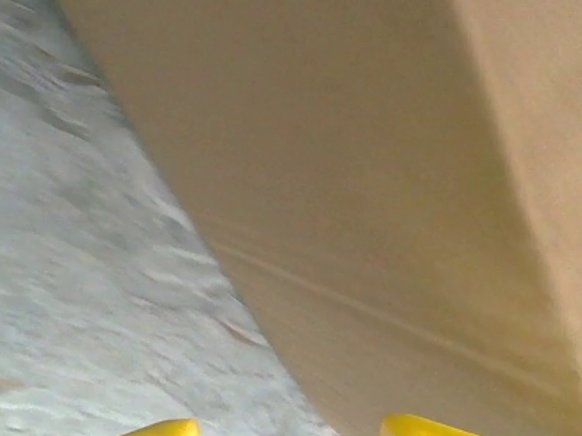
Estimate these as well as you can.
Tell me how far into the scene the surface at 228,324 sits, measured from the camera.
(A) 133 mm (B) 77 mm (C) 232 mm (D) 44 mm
C

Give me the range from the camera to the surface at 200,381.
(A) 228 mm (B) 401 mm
A

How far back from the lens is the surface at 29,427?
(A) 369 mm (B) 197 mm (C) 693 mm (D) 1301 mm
B

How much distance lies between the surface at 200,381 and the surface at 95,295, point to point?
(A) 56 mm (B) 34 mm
A

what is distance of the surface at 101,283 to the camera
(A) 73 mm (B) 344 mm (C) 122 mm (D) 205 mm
D

